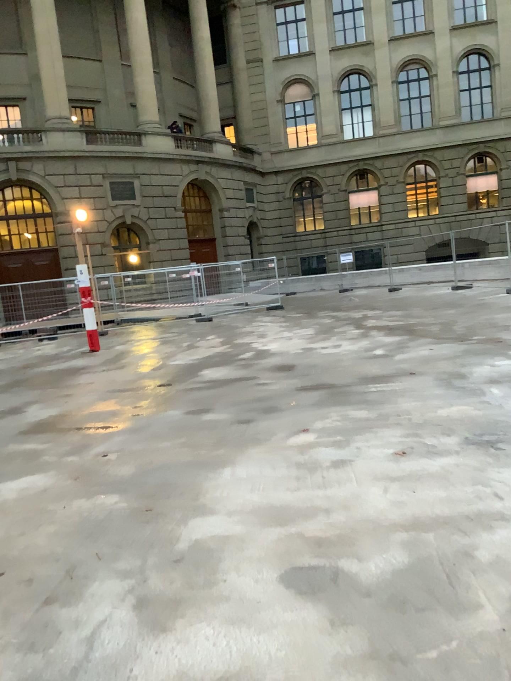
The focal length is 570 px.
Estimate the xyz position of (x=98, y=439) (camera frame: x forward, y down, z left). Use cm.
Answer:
(482, 90, 133)

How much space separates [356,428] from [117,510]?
200cm

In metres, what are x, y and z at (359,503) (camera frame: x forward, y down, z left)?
(2.97, 0.89, -0.55)

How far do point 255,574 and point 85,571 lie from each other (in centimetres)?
79

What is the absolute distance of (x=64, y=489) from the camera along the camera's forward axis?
363 centimetres

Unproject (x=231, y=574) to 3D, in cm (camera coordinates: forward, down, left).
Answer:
(239, 102, 10)

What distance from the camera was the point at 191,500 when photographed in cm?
325

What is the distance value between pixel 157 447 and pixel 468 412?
247cm

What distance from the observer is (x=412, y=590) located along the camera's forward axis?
84.4 inches

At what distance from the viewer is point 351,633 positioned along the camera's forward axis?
194 centimetres

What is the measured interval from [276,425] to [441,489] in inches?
74.0

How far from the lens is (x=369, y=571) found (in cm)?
230

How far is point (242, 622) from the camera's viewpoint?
2070 mm

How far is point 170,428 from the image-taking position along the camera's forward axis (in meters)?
4.93

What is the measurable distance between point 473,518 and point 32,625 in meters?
1.96

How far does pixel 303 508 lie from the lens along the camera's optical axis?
2.98 metres

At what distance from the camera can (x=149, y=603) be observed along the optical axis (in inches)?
88.6
